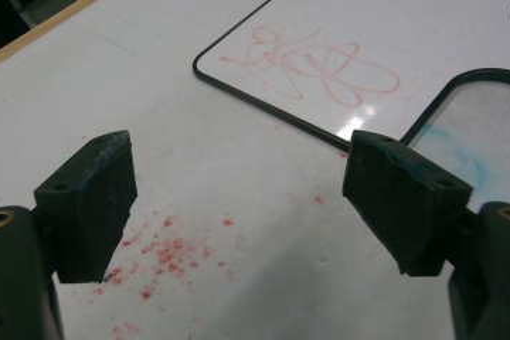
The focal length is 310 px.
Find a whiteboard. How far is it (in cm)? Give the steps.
Pixel: (346, 64)
Opposite edges: (197, 73), (459, 73)
Size in pixels = 459 - 197 = 262 px
Actual size ≈ 16.0 cm
Distance = focal length · actual size / size in pixels = 310 · 16.0 / 262 = 18.9 cm
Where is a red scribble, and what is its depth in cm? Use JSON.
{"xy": [279, 60], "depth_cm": 21.0}
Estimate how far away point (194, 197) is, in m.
0.17
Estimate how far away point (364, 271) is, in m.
0.12
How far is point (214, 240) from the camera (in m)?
0.15
